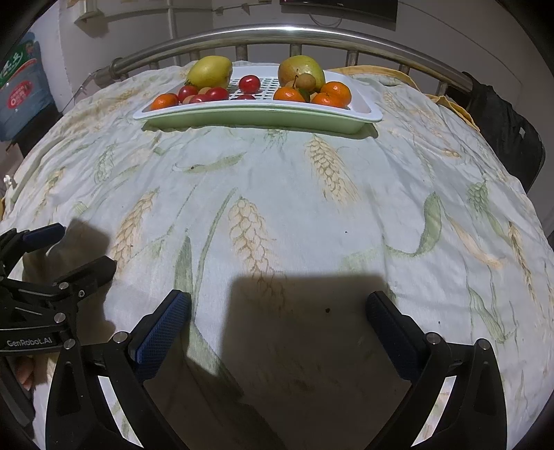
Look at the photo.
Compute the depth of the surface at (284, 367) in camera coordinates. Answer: About 86mm
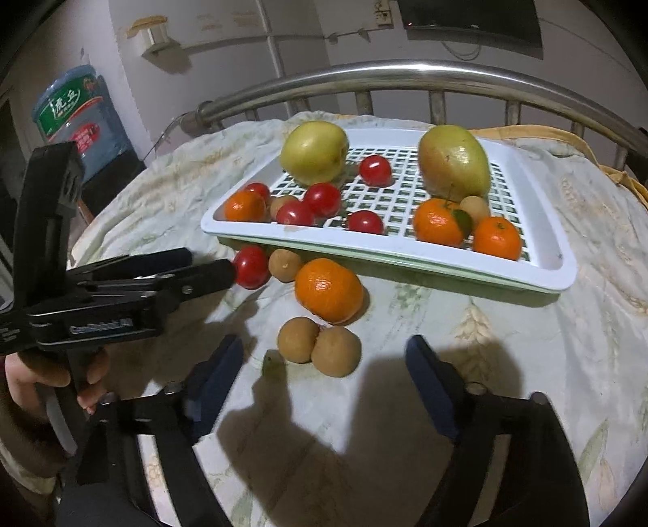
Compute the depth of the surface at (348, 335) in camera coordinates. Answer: About 127mm
